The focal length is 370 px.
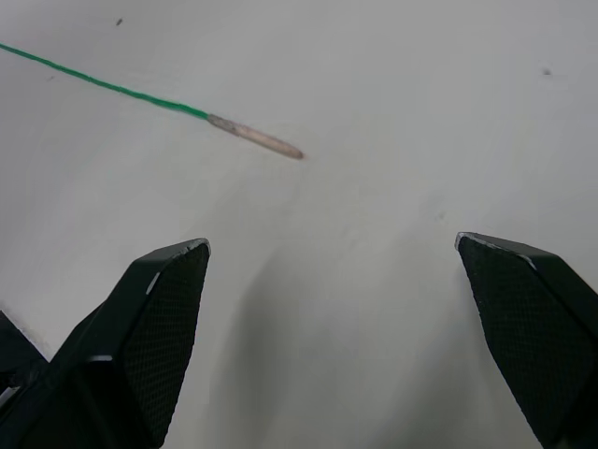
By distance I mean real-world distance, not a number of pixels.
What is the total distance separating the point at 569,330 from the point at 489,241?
31 millimetres

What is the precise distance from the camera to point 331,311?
11.8 centimetres

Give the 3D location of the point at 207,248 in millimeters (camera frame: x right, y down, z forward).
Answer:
(-25, 8, 101)

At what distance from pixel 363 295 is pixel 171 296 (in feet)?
0.212

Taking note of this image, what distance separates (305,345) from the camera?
11.4cm

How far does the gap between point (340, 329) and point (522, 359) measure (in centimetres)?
5.3

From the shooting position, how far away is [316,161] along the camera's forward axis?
14.7 centimetres

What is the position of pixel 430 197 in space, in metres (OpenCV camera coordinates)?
(0.047, -0.008, 0.130)

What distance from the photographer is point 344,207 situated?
0.134 metres

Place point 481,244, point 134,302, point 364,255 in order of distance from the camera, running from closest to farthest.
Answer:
point 134,302
point 481,244
point 364,255

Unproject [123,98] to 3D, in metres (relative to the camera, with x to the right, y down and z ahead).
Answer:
(-0.089, -0.062, 0.185)

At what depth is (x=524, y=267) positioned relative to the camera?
73 millimetres

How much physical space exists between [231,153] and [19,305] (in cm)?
9.8

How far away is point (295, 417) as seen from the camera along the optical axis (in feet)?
0.338

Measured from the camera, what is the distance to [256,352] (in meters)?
0.114

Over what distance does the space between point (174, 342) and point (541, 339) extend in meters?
0.072

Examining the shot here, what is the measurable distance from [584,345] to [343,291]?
0.226 feet

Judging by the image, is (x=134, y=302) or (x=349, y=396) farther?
(x=349, y=396)

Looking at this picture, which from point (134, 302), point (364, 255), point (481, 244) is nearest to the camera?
point (134, 302)

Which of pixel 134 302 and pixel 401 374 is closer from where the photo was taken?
pixel 134 302

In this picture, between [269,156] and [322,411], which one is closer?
[322,411]

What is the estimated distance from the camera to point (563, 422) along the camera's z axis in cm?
6.3

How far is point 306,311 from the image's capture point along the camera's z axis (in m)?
0.119
